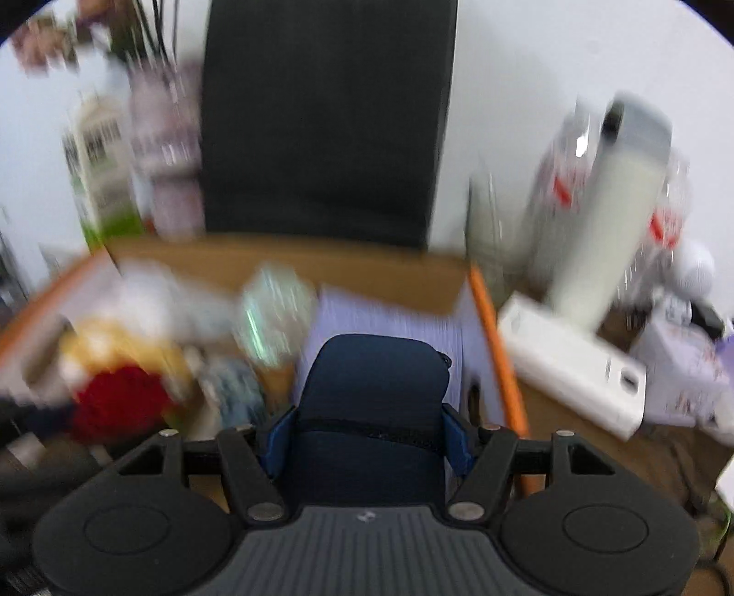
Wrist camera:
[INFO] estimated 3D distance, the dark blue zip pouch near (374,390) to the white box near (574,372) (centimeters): 18
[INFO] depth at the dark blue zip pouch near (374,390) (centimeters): 13
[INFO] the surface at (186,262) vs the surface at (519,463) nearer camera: surface at (519,463)
